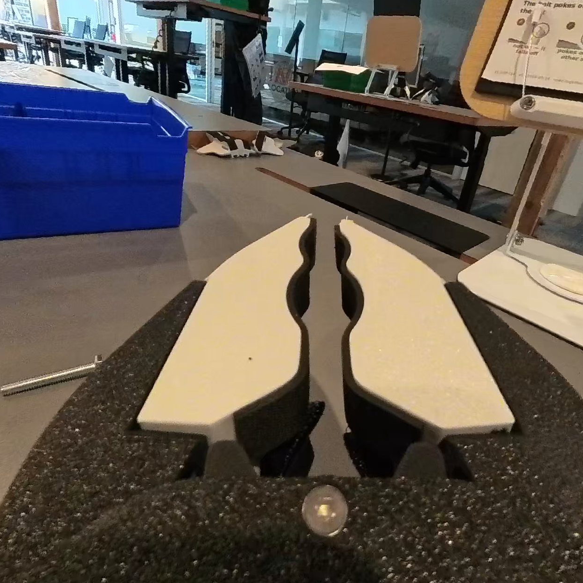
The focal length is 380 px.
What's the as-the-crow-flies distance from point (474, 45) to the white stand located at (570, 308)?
It's about 274 millimeters.
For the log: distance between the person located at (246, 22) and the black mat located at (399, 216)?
Estimated: 3289 millimeters.
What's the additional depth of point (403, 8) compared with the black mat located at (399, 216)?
Depth difference is 1083 millimeters.
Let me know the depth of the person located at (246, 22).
I'd say 2939 millimeters.
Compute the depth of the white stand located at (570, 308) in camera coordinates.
Roughly 327 millimeters.
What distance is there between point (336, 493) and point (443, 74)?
The distance is about 4448 millimeters.
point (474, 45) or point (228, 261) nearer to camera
Point (228, 261).
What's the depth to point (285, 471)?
Around 185 millimeters.
